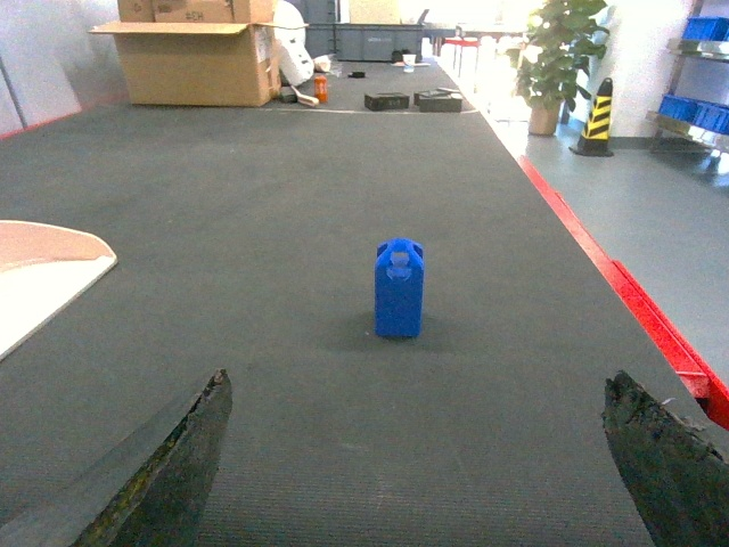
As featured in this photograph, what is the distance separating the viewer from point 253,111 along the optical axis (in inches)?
59.05

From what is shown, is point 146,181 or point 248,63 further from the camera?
point 248,63

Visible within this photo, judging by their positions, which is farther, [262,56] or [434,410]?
[262,56]

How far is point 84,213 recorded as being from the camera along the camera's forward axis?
0.731 m

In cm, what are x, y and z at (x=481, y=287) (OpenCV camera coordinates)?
(12.9, 0.8, 54.4)

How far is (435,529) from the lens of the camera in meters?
0.293

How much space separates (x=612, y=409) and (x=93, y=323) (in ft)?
1.691

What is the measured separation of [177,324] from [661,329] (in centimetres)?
51.1

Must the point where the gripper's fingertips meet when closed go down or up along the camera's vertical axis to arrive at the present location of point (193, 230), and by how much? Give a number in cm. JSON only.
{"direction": "up", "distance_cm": 9.8}

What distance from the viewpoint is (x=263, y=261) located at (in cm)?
59.6

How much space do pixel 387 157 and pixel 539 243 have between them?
479mm

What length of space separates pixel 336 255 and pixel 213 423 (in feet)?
1.729

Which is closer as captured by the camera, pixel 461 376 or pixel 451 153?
pixel 461 376

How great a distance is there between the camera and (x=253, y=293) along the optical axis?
52.8cm

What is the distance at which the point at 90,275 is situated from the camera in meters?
0.550

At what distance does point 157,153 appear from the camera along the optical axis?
1.052 meters

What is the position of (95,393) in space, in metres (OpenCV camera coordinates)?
(-0.242, 0.098, 0.390)

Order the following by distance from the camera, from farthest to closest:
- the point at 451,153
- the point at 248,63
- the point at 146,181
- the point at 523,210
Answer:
the point at 248,63 > the point at 451,153 > the point at 146,181 > the point at 523,210

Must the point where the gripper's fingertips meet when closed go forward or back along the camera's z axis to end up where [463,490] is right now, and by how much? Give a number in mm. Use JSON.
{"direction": "forward", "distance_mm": 214}

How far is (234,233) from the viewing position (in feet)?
2.215

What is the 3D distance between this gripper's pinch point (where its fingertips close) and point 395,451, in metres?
0.262

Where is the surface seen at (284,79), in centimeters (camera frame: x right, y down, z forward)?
(-38.9, -87.6, 196.2)

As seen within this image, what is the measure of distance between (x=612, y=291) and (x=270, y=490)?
44.5 cm

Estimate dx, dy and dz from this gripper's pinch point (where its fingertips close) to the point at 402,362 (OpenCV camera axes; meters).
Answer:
(0.018, 0.054, 0.323)

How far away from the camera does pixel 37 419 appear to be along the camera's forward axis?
36.5 centimetres

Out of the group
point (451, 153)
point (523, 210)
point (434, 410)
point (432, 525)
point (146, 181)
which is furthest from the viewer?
point (451, 153)

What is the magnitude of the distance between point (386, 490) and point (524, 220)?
21.08 inches
